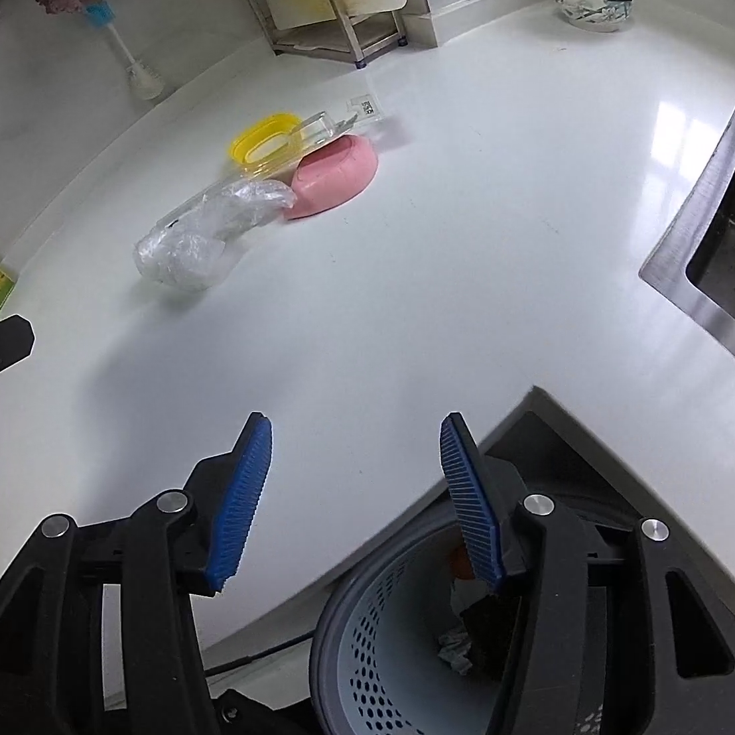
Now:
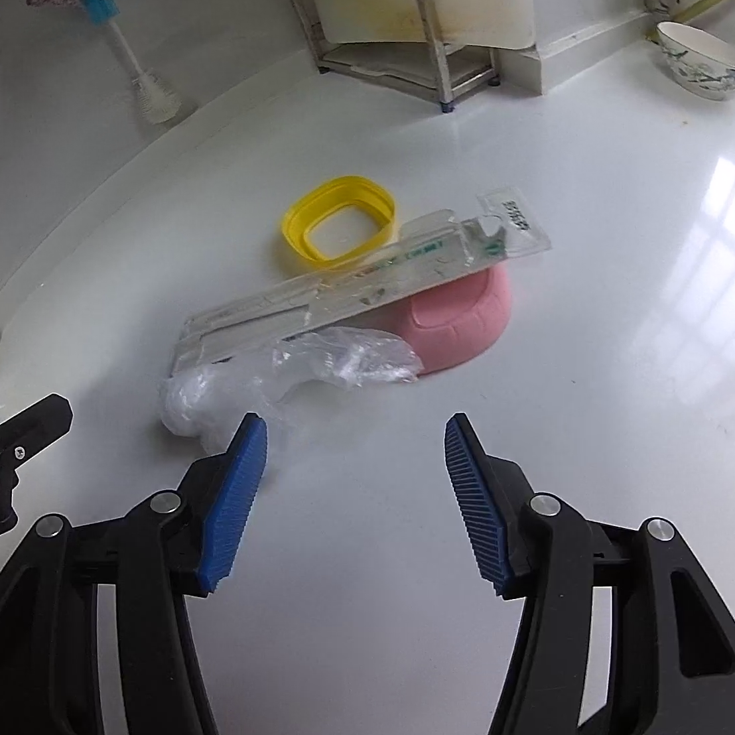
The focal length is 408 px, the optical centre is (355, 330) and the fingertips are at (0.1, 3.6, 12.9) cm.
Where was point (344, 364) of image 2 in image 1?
[238, 190]
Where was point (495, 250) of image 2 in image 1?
[347, 126]
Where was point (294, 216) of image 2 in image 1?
[239, 143]
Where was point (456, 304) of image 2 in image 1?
[326, 165]
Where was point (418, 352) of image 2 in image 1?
[299, 194]
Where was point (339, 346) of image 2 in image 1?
[239, 187]
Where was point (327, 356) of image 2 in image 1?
[230, 190]
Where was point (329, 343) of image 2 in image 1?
[234, 188]
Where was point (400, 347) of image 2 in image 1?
[278, 183]
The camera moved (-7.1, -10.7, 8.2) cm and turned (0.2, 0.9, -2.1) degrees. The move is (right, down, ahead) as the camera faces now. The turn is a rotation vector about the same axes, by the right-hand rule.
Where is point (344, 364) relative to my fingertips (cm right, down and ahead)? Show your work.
In image 1: (238, 190)
Lens distortion: too large to triangulate
Estimated depth ≈ 16.4 cm
Right of the camera = (x − centre x) × depth / focal length = (344 − 355) × 16.4 / 408 = -0.4 cm
Down from the camera = (y − centre y) × depth / focal length = (364 − 330) × 16.4 / 408 = 1.4 cm
Offset = (right, down, depth) − fingertips = (-0.4, 1.4, 16.4) − (0.1, 3.6, 12.9) = (-0.5, -2.2, 3.5) cm
Is that point where the fingertips would close? no
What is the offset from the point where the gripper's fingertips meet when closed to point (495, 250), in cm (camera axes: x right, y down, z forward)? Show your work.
In image 1: (347, 126)
Lens distortion: significant, but it mostly cancels in the depth
With the camera's turn undone = (347, 126) rotated by (-0.2, -0.9, 2.1) degrees = (348, 127)
Parallax in x = 348 − 495 = -147 px
Pixels from centre = 348 − 355 = -7 px
Depth = (focal length × move right − pixels from centre × move ahead) / parallax = (408 × (-7.1) − (-7) × 8.2) / (-147) = (-2896.8 − (-57.4)) / (-147) = -2839.4 / (-147) = 19.3 cm
Right of the camera ≈ 7.0 cm
Down from the camera ≈ -4.0 cm
Offset = (right, down, depth) − fingertips = (7.0, -4.0, 19.3) − (0.1, 3.6, 12.9) = (6.9, -7.6, 6.4) cm
Is that point where the fingertips would close? no
